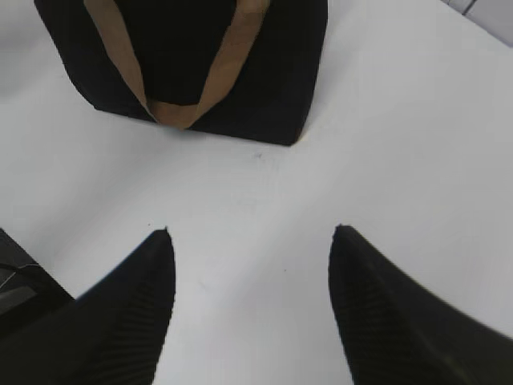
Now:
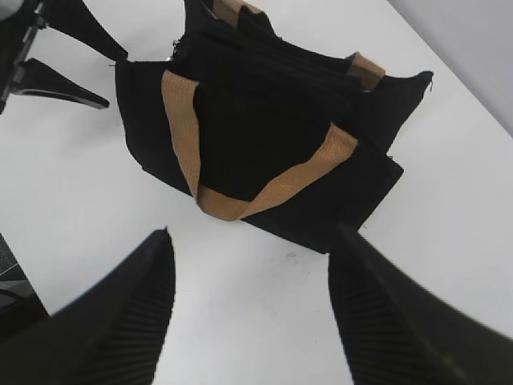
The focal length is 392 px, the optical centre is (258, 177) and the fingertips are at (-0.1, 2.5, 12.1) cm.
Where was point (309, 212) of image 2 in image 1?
[257, 94]
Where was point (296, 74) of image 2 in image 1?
out of view
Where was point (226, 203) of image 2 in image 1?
[179, 113]
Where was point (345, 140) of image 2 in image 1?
out of view
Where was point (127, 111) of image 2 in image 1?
[55, 28]
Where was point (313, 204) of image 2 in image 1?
[259, 81]
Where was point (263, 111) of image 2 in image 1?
out of view
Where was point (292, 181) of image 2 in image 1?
[233, 57]
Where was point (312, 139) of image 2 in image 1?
out of view
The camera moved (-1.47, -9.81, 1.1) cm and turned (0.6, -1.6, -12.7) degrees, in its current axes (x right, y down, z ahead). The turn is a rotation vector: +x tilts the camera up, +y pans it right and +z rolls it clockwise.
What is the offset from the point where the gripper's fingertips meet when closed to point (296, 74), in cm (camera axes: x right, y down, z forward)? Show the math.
Same point in image 1: out of view, so can't triangulate
Depth ≈ 29.0 cm
Right of the camera = (x - centre x) * depth / focal length = (296 - 258) * 29.0 / 392 = 2.8 cm
Down from the camera = (y - centre y) * depth / focal length = (74 - 177) * 29.0 / 392 = -7.6 cm
Offset = (right, down, depth) - fingertips = (2.8, -7.6, 29.0) - (-0.1, 2.5, 12.1) = (2.9, -10.1, 16.9) cm
Between the fingers? no
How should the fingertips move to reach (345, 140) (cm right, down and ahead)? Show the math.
Same point in image 1: out of view, so can't triangulate
Depth ≈ 27.7 cm
Right of the camera = (x - centre x) * depth / focal length = (345 - 258) * 27.7 / 392 = 6.1 cm
Down from the camera = (y - centre y) * depth / focal length = (140 - 177) * 27.7 / 392 = -2.6 cm
Offset = (right, down, depth) - fingertips = (6.1, -2.6, 27.7) - (-0.1, 2.5, 12.1) = (6.2, -5.1, 15.6) cm
Between the fingers? no
